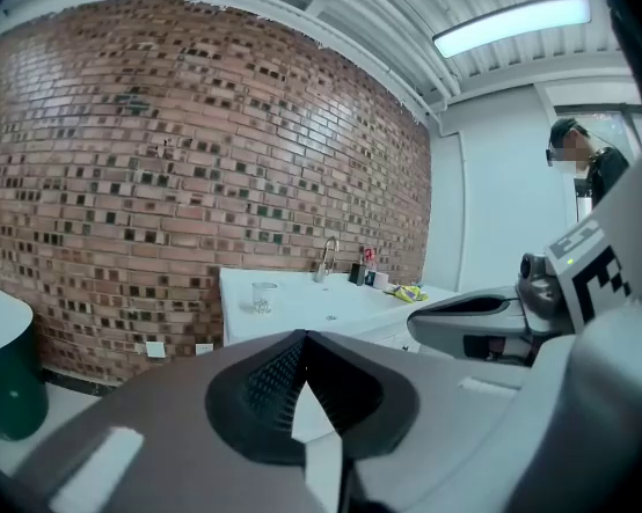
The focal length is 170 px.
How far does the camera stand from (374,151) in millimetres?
1148

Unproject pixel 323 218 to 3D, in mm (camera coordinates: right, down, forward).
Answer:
(18, -218, 977)

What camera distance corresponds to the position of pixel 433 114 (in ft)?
4.689

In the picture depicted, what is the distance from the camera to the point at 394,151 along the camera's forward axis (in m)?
1.286

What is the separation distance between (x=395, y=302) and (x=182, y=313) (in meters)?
0.985

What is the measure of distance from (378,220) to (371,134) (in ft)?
2.139

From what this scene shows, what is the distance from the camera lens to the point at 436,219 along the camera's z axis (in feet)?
5.555

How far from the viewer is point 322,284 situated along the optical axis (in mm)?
930

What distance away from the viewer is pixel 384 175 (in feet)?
4.041

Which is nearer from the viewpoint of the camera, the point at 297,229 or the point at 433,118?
the point at 297,229

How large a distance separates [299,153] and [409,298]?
37.13 inches

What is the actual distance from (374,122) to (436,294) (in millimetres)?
1360

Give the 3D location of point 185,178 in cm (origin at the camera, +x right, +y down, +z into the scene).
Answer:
(-56.3, -32.2, 56.7)

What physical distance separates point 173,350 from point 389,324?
977 mm

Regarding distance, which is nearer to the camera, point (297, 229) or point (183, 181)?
point (183, 181)

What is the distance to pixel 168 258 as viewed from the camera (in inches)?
22.80

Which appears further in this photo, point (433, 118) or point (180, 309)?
point (433, 118)

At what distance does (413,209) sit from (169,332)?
77.39 inches

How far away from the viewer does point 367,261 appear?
1.113 metres

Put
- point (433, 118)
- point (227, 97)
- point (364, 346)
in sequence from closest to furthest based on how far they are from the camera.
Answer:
point (364, 346) → point (227, 97) → point (433, 118)

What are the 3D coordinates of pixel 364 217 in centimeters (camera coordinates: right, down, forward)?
(29.7, -26.5, 115.7)

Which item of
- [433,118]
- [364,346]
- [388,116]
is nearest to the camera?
[364,346]

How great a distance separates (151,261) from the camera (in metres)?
0.537
